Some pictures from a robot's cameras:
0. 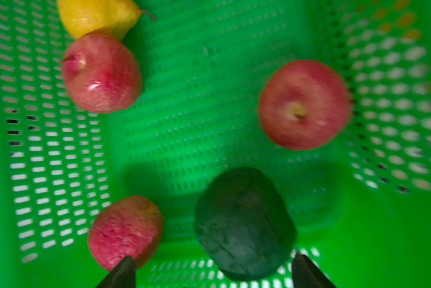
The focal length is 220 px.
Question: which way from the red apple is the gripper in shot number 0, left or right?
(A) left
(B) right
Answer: (A)

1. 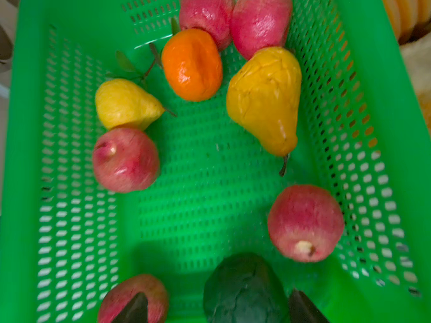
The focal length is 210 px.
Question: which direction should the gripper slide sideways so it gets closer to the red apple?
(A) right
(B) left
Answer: (B)

